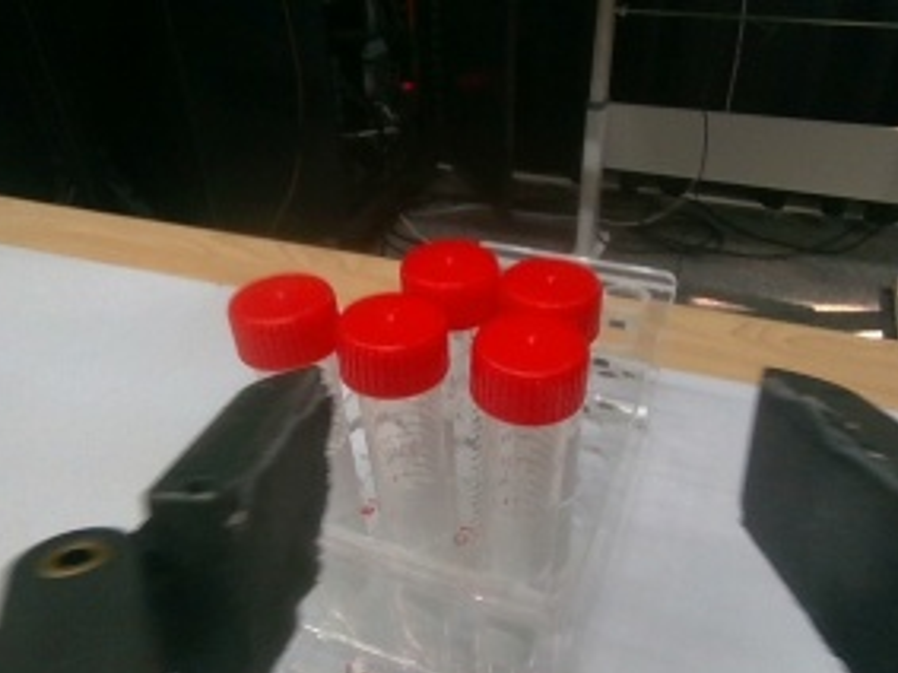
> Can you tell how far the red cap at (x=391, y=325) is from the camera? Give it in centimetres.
13 cm
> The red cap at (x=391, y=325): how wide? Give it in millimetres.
19 mm
